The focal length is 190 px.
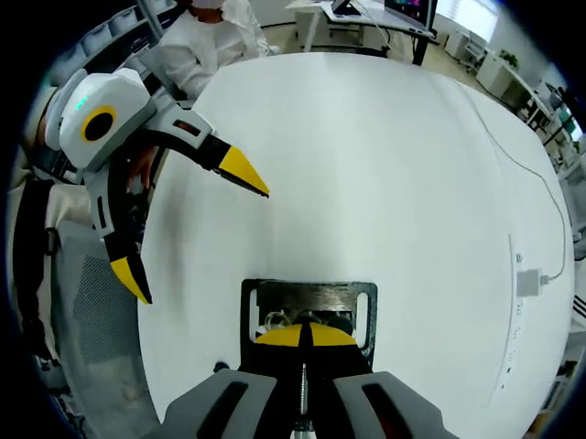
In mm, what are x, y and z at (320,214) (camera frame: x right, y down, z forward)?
(20, -20, 207)

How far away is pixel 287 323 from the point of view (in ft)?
0.45

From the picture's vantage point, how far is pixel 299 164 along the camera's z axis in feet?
0.74

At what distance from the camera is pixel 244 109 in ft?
0.88

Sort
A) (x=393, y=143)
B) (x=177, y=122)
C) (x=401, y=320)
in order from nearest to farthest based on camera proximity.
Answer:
(x=177, y=122) < (x=401, y=320) < (x=393, y=143)

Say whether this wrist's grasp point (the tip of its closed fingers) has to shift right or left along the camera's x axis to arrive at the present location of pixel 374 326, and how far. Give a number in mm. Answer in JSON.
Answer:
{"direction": "right", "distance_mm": 69}

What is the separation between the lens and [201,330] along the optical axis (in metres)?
0.18

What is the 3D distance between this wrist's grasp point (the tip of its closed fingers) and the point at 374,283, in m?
0.09

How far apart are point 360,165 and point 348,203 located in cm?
5.4

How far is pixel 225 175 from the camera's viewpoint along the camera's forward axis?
137 mm

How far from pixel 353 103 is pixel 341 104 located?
20 mm

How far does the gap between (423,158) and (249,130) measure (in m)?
0.25

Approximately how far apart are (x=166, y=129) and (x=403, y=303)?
272 millimetres

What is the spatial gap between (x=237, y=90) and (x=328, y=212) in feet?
1.02

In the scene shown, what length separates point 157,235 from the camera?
221 millimetres

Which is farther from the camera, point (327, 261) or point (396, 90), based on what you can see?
point (396, 90)

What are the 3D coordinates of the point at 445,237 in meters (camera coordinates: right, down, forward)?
(0.172, 0.005, 0.188)

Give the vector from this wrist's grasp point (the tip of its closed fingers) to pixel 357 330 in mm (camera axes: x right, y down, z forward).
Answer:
(51, 36, 46)

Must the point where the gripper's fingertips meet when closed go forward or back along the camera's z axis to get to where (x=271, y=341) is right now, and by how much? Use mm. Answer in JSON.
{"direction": "back", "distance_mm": 43}

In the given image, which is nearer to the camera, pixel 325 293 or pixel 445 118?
pixel 325 293

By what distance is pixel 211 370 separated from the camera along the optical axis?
0.17m

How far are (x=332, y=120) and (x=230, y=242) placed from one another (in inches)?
8.50

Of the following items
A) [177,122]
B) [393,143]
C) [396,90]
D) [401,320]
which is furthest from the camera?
[396,90]

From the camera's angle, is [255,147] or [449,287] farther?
[255,147]

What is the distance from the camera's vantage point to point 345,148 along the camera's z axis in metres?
0.23

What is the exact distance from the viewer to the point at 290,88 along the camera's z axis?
27.3 centimetres

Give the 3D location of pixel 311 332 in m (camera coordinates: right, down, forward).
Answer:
(0.005, 0.055, 0.097)
